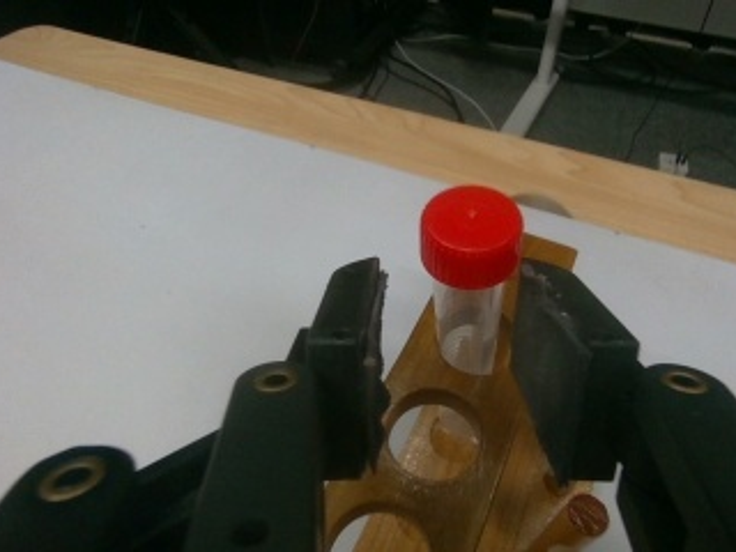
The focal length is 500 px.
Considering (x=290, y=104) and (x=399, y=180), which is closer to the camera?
(x=399, y=180)

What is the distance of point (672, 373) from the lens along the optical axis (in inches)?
2.69

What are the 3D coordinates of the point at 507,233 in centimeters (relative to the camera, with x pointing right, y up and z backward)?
(2.3, 0.7, -8.0)

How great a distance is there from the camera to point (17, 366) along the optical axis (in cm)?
23.8

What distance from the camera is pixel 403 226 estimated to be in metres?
0.28

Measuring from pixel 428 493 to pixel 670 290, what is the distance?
0.661 feet

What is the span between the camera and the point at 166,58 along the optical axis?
47.5cm

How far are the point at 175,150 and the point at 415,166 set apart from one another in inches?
6.41

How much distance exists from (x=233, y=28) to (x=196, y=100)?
1.18 m

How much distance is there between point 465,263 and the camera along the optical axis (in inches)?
3.16

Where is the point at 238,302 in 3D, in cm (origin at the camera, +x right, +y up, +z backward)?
(-6.5, -1.3, -25.6)

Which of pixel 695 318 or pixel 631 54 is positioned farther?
pixel 631 54

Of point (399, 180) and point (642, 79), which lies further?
point (642, 79)

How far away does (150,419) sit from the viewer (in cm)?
21.7

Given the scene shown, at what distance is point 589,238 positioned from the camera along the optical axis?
0.27 m

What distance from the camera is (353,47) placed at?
152.2 centimetres

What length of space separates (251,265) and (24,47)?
41.3 centimetres
